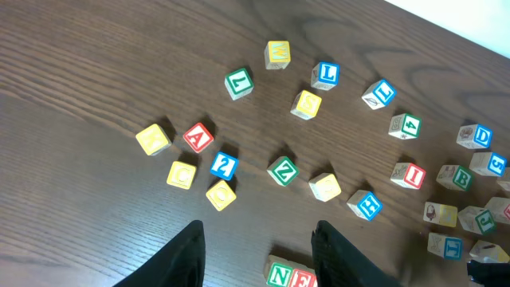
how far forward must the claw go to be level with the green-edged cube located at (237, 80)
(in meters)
0.281 m.

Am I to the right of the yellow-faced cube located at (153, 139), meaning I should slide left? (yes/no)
Yes.

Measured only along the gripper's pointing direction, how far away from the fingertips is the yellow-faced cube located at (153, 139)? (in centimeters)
22.4 cm.

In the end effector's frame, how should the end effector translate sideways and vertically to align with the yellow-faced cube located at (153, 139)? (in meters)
Left by 0.130 m, down by 0.067 m.

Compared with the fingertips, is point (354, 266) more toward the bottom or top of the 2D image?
Bottom.

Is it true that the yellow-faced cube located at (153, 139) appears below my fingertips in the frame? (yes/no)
No.

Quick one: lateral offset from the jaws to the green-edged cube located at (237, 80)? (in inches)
Left by 1.0 in.

